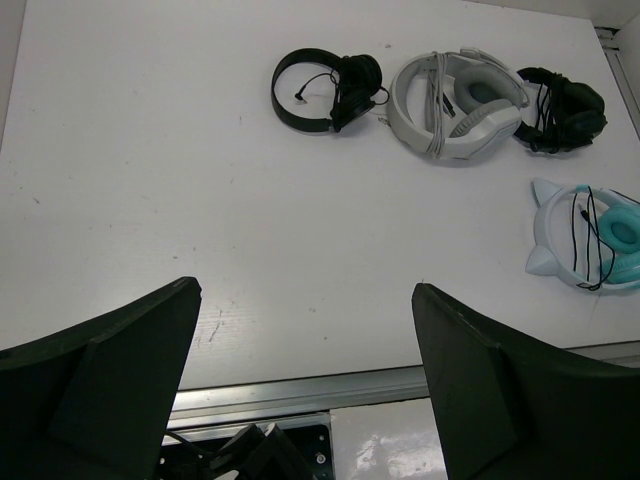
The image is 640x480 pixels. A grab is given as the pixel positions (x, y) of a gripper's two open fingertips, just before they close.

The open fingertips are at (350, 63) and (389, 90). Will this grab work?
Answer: No

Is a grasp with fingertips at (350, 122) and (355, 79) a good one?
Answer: No

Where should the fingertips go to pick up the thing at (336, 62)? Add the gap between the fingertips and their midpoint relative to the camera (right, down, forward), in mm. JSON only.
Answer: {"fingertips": [[327, 90], [377, 110]], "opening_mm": 85, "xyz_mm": [51, -223, 610]}

